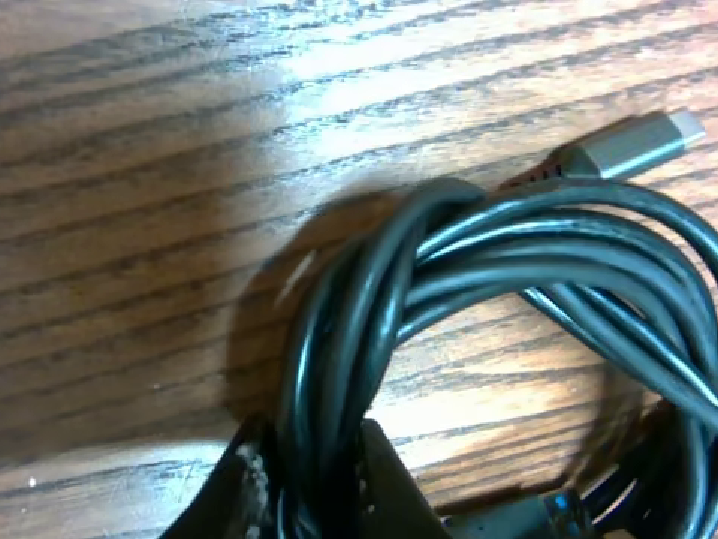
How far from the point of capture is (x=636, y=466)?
12.8 cm

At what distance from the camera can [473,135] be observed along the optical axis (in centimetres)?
10.0

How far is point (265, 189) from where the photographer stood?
89 millimetres

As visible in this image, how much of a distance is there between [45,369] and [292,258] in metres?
0.049

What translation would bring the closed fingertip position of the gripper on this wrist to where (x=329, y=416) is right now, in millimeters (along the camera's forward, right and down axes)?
(-19, 3, -11)

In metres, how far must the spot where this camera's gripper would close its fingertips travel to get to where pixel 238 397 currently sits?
0.018

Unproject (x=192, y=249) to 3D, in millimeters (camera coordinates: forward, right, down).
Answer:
(87, -31, -4)

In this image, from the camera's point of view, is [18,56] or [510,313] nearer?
[18,56]

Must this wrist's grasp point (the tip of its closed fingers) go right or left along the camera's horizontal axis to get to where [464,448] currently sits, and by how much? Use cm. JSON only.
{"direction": "right", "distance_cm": 3.3}

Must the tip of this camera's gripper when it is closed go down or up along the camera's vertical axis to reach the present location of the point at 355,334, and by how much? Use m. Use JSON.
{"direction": "up", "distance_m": 0.024}

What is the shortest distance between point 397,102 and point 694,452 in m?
0.101

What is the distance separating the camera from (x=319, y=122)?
0.089 m

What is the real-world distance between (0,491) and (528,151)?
12.4 centimetres

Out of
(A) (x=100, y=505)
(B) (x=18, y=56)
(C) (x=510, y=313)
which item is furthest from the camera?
(C) (x=510, y=313)

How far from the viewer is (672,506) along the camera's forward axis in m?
0.116

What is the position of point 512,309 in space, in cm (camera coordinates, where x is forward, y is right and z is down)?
(11.3, 3.5, 0.9)

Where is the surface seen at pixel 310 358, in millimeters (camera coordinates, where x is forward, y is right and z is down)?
(78, -8, 14)

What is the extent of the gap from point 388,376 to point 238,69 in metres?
0.069

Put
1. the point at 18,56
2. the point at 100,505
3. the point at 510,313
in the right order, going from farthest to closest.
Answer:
1. the point at 510,313
2. the point at 100,505
3. the point at 18,56

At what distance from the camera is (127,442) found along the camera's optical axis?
92mm

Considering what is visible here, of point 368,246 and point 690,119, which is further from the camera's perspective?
point 690,119

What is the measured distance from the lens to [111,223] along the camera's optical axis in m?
0.082

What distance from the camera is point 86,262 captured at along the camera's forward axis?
82mm

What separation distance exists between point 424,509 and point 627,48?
0.102 metres

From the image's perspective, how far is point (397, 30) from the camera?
90 millimetres

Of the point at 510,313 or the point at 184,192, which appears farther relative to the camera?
the point at 510,313

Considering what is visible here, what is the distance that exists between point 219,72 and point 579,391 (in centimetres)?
11.1
